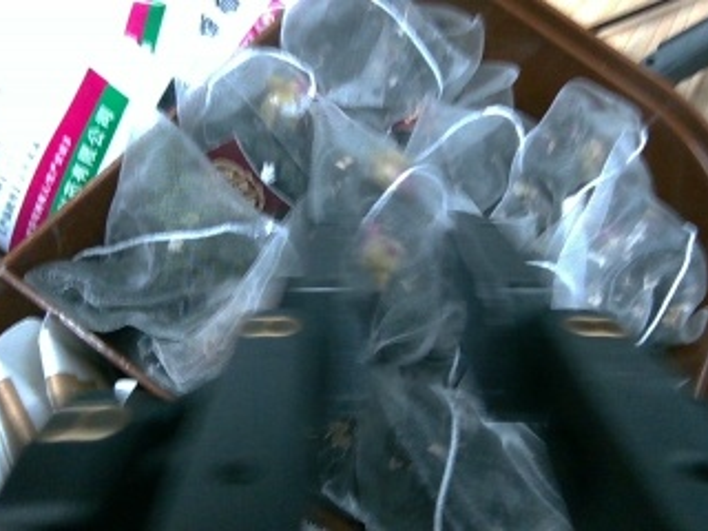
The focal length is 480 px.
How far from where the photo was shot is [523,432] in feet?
0.264

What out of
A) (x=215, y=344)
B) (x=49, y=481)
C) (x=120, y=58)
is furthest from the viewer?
(x=120, y=58)

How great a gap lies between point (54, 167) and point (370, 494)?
0.336 ft

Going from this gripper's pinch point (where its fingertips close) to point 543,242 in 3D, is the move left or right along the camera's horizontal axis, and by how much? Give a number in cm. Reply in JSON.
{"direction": "right", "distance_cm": 3.0}

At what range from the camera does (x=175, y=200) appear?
94mm

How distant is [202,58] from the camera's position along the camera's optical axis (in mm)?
112

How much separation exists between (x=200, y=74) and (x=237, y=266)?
45mm

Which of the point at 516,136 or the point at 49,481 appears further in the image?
the point at 516,136

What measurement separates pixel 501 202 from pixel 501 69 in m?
0.040

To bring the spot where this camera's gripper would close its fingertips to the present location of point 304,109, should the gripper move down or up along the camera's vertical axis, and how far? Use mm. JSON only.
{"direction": "up", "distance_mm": 37}

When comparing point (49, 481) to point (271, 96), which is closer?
point (49, 481)

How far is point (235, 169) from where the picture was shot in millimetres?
102

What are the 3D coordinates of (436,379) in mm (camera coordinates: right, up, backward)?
(15, -20, -86)

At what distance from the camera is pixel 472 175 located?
0.386 feet

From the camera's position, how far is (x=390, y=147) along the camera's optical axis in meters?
0.099

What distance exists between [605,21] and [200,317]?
9.00 inches

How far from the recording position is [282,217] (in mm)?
99

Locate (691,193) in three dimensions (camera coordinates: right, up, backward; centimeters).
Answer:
(8.5, 1.8, -11.8)

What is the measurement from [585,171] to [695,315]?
0.042 metres

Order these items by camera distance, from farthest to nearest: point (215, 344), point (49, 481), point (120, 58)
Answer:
1. point (120, 58)
2. point (215, 344)
3. point (49, 481)

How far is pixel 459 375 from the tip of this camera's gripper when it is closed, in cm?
3.1

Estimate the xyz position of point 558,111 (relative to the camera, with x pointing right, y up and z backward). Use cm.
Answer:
(5.3, 4.0, -12.3)

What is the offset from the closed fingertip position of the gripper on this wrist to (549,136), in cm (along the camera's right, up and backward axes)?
(3.7, 3.5, -1.1)

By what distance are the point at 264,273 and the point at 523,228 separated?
6.2 centimetres

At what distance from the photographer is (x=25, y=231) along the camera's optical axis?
0.391 feet

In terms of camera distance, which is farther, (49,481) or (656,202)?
(656,202)

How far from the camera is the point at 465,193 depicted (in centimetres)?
11.1
